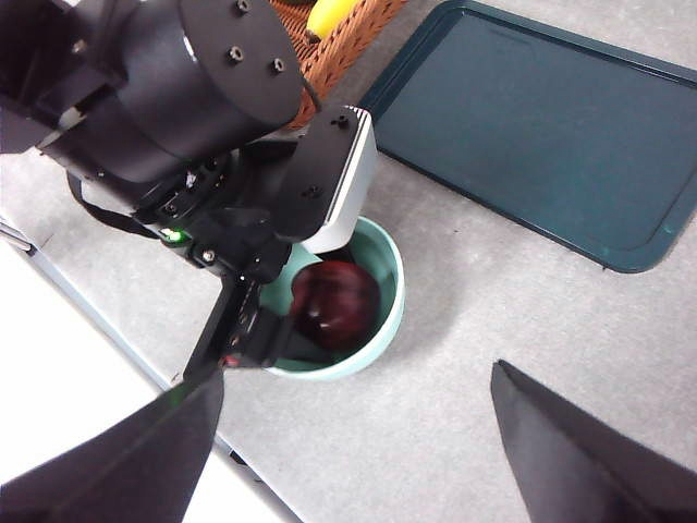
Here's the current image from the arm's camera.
Operator: Nearer to camera: the spot at column 399, row 451, or the spot at column 26, row 276? Tell me briefly.
Robot: the spot at column 399, row 451
Operator: From where the camera is, is the spot at column 363, row 359 the more distant one compared to the spot at column 139, row 384? (Y/N)
Robot: N.
Operator: The spot at column 169, row 159 and the spot at column 563, row 337: which is further from the camera? Tell me briefly.
Robot: It's the spot at column 563, row 337.
Operator: Does the spot at column 581, row 183 lie beyond 20 cm of the camera? (Y/N)
Robot: Y.
Operator: Report the point-to-point distance between the spot at column 26, row 276 and the spot at column 399, row 451. Tell me briefly.
Robot: Just about 39.9 cm.
Operator: What's the 3D distance the spot at column 581, row 183 to the spot at column 139, row 384? Tell me briefly.
Robot: That's roughly 37.4 cm.
